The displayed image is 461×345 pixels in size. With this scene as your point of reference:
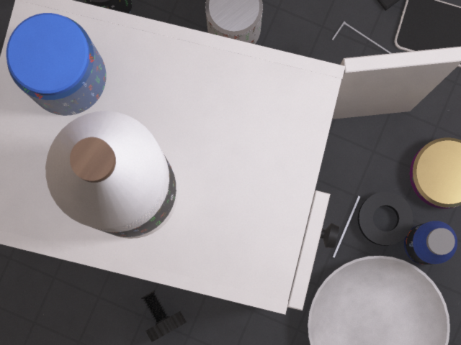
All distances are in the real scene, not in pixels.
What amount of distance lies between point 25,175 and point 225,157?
18.8 centimetres

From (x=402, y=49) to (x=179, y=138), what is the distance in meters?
0.458

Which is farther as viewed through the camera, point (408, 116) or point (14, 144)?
point (408, 116)

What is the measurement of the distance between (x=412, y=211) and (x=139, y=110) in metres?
0.471

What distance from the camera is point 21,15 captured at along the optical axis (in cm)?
113.2

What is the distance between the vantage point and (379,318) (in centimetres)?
144.6

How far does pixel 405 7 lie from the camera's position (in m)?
1.477

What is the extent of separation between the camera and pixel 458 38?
1472 mm

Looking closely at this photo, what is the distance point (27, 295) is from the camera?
1454mm

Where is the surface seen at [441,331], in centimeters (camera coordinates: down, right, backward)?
(19.1, 25.2, -142.0)

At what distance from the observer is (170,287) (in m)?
1.454

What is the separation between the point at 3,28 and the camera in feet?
4.868

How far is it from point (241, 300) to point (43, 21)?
0.316m

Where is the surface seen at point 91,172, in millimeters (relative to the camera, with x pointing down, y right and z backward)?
(0, -94, -806)

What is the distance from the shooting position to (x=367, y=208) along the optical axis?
144.3 cm

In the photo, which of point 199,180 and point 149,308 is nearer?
point 199,180

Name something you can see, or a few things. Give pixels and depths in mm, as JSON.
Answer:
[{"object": "hex key", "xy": [360, 34], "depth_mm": 1478}]
